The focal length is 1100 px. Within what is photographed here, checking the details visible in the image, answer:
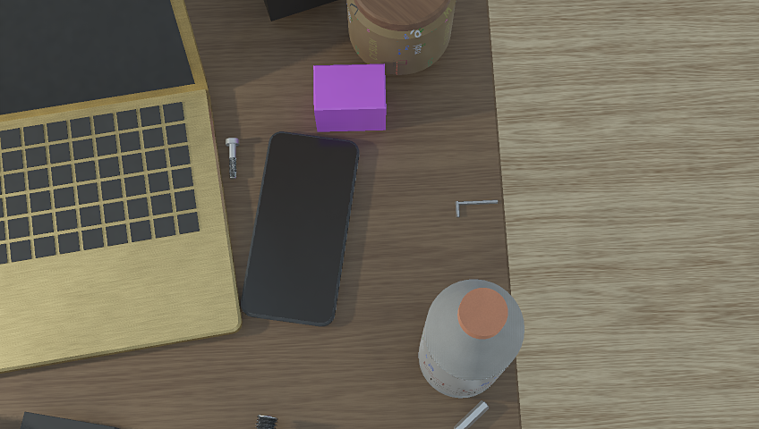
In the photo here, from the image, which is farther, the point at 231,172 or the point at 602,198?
the point at 602,198

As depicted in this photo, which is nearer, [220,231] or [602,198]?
[220,231]

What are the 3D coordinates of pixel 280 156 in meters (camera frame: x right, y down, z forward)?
(-0.080, -0.047, 0.891)

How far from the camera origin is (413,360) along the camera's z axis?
2.808 feet

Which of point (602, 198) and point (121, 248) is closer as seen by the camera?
point (121, 248)

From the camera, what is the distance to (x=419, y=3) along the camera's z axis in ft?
2.726

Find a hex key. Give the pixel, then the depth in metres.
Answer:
[472, 203], 0.887 metres

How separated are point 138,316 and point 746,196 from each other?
4.219 feet

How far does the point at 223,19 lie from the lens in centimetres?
93.3

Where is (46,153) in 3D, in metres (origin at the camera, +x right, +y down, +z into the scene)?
(-0.269, -0.050, 0.888)

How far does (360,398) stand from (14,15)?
38.4 centimetres

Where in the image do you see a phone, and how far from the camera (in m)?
(301, 229), 0.875 m

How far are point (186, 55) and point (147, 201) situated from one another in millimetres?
120

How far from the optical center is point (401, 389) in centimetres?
85.0

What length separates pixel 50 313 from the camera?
0.853 meters

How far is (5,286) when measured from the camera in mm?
859

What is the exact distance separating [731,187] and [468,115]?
1.077m

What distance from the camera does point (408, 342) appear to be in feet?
2.821

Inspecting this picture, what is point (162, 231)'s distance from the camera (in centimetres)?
87.0
